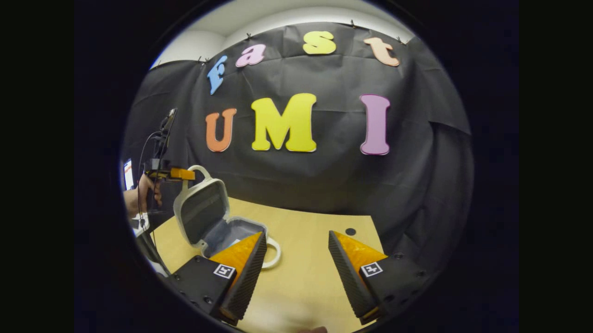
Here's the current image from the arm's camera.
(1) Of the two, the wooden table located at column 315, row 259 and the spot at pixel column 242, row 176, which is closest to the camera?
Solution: The closer one is the wooden table located at column 315, row 259.
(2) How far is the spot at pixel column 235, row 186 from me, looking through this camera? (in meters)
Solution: Roughly 0.909 m.
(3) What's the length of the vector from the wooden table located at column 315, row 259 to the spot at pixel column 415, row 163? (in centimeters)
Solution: Around 71.4 cm.
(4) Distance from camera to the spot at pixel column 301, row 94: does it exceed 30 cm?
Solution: Yes.
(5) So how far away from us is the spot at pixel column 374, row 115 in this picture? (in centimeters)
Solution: Around 54.4 cm.
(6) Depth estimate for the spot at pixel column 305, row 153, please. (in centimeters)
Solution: Looks like 70.4 cm.
